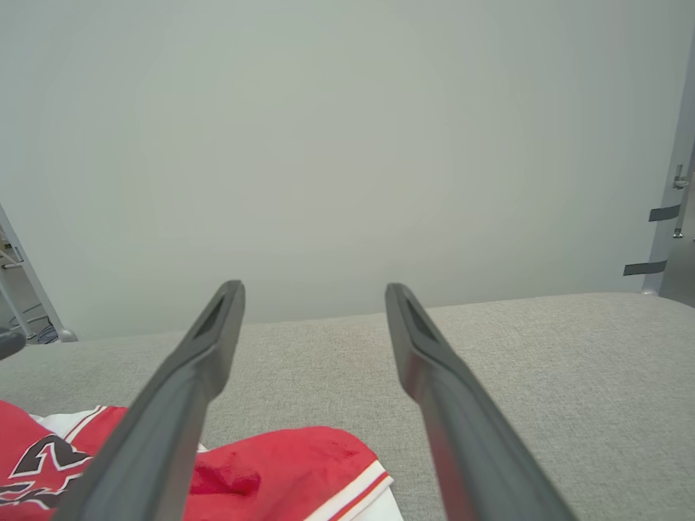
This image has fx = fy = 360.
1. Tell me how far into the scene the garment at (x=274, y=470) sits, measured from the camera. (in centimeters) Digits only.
20.6
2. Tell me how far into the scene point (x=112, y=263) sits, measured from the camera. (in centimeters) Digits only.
67.2
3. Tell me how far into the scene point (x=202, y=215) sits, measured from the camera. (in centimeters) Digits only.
62.1
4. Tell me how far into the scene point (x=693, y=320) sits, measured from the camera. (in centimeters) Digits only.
39.0
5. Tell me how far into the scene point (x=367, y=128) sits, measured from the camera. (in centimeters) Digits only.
55.4
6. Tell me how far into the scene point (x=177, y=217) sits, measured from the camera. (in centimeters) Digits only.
62.5
